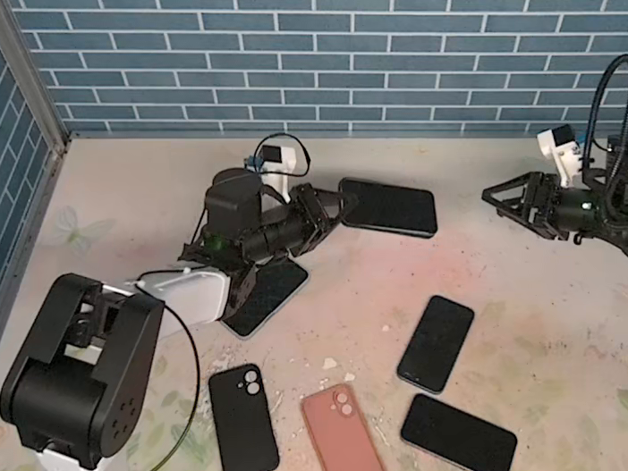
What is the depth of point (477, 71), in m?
1.16
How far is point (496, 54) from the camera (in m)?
1.13
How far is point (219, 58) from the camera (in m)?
1.14
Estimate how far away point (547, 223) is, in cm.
83.8
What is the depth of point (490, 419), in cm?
89.5
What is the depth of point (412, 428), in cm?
87.1
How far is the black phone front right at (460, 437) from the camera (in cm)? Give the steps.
Physical span ≈ 15.2 cm
Edges: (405, 412), (514, 462)
Span in pixels = √((514 - 405)² + (462 - 412)²) = 120 px
Focal length ≈ 660 px
Depth = focal length · physical span / span in pixels = 660 · 15.2 / 120 = 83.6 cm
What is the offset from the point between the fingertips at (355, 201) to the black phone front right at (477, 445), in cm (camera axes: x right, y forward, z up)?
16.5, -1.6, -33.2
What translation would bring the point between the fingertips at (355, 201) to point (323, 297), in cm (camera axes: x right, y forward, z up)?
-4.9, 11.6, -15.1
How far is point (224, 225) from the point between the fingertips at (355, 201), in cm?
22.1
